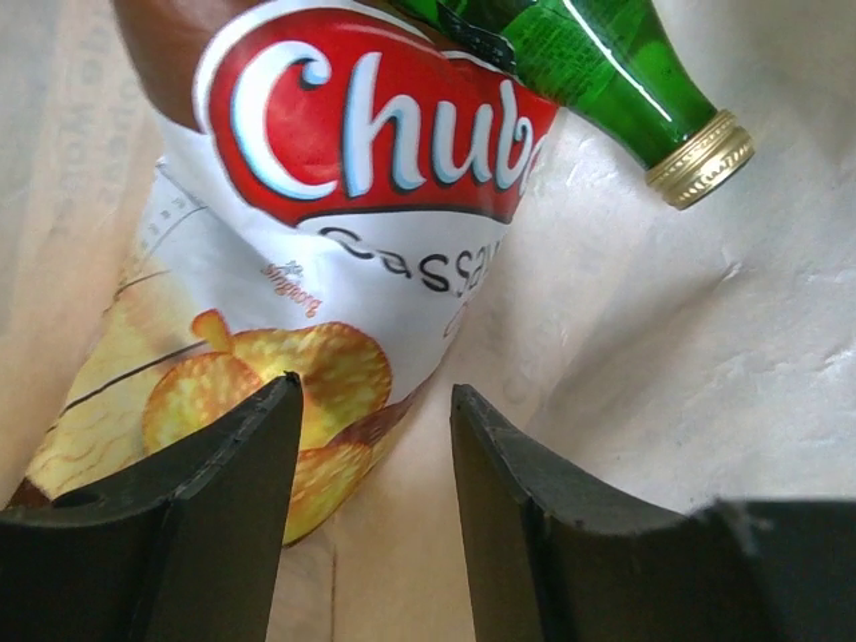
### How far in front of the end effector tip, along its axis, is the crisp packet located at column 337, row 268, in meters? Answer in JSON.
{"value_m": 0.033}

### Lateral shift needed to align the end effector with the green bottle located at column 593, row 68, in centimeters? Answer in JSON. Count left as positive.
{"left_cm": -6.3}

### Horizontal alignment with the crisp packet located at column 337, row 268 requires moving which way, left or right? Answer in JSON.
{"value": "left"}

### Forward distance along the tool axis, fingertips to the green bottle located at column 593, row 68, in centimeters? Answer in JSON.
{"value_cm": 8.6}

